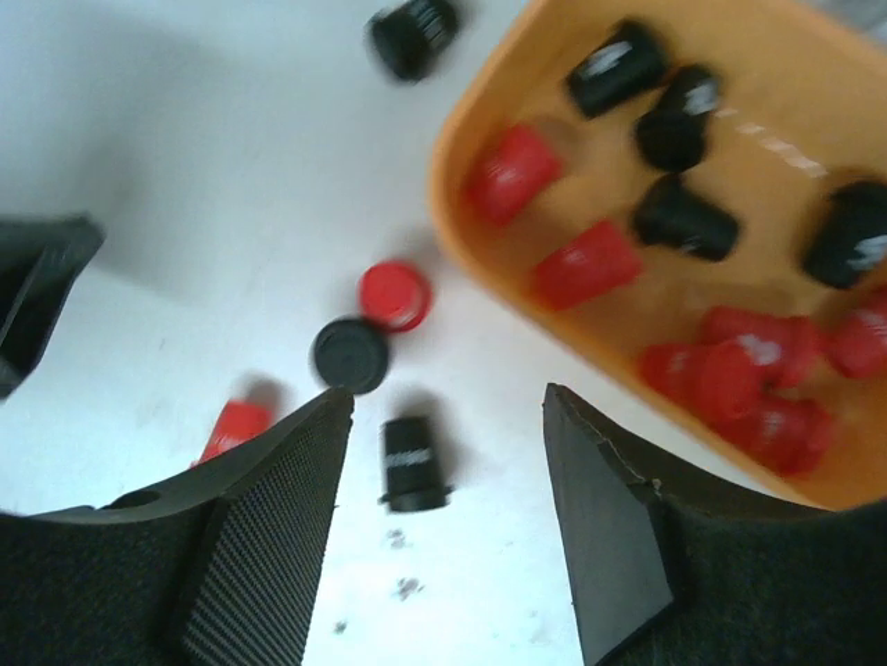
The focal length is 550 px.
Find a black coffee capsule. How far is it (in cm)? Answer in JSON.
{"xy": [629, 65], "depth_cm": 24.8}
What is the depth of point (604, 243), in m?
0.244
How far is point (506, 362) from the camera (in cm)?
27.8
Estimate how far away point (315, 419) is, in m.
0.116
